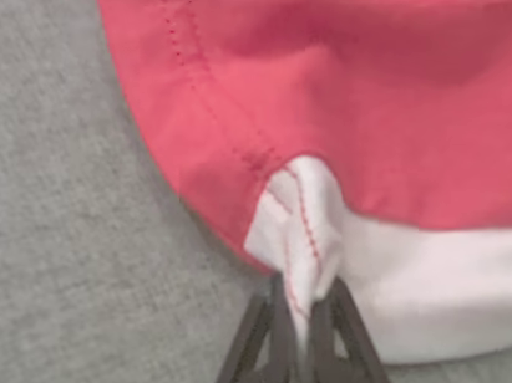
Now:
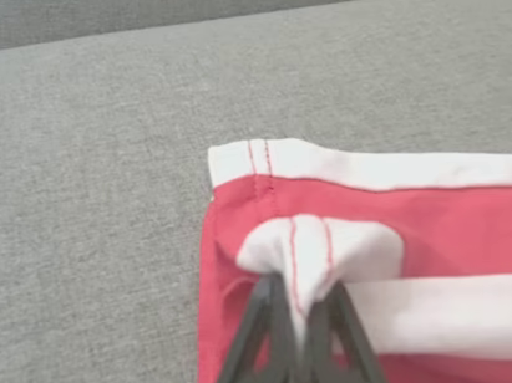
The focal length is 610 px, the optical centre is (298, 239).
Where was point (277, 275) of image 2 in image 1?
on the gripper
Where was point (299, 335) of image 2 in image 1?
on the gripper
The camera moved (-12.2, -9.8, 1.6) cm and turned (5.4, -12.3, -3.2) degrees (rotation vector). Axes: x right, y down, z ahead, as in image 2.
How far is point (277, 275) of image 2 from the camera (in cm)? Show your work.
In image 1: it moves with the camera, so can't triangulate
Depth: about 10.0 cm
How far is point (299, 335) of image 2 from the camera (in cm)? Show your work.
In image 1: it moves with the camera, so can't triangulate
Depth: about 8.8 cm
